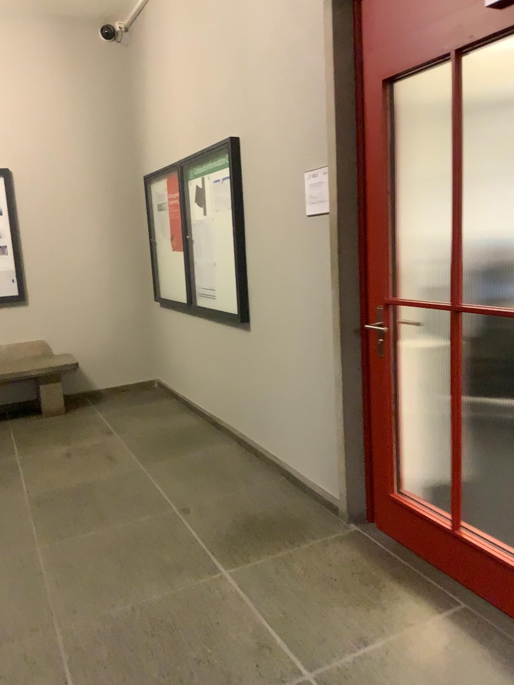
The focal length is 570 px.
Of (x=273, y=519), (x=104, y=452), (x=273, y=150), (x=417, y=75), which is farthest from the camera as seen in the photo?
(x=104, y=452)

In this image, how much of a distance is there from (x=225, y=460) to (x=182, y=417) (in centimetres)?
103

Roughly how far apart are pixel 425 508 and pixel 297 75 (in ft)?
6.83

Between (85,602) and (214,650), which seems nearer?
(214,650)

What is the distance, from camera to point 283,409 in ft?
10.9

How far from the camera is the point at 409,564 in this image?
241 cm

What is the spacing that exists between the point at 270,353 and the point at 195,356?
136 cm

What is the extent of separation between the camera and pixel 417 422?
3.09 metres

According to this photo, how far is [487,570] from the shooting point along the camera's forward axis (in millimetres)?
2092

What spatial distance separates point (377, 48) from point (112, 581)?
2.47 meters

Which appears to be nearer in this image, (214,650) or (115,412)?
(214,650)

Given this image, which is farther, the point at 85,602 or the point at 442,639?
the point at 85,602

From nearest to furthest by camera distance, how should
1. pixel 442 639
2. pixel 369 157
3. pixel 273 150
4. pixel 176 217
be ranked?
pixel 442 639
pixel 369 157
pixel 273 150
pixel 176 217

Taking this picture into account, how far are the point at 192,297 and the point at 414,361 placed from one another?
2.02m

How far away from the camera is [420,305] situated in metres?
2.30

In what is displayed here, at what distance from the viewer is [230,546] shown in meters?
2.64

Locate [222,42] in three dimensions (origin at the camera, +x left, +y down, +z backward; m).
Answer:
(0.21, -1.79, -3.49)

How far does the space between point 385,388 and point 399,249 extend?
61cm

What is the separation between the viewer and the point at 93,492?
130 inches

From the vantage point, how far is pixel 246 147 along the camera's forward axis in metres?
3.35

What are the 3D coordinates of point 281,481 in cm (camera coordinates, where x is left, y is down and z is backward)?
(-15, 85, -330)

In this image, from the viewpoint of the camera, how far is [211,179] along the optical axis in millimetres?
3912

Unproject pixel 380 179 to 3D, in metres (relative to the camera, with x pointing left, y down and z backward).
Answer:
(-0.52, -0.65, -2.37)
